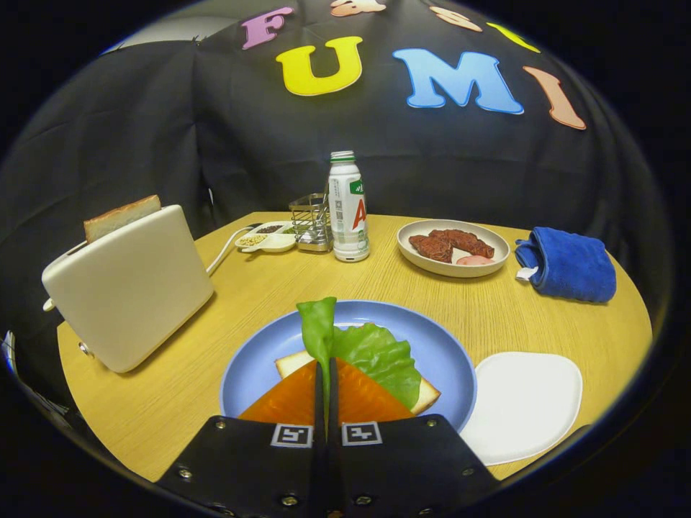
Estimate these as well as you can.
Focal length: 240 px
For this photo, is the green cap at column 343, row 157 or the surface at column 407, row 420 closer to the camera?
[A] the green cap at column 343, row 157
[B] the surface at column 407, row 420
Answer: [B] the surface at column 407, row 420
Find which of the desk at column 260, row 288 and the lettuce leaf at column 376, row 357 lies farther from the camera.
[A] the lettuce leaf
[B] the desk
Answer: [B] the desk
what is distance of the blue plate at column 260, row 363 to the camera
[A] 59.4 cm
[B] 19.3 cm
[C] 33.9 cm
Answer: [B] 19.3 cm
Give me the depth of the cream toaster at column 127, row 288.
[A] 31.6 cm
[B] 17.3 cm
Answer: [B] 17.3 cm
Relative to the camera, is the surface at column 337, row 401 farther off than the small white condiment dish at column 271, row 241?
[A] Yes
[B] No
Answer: [B] No
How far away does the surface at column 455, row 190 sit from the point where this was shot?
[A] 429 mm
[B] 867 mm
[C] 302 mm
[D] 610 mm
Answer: [D] 610 mm
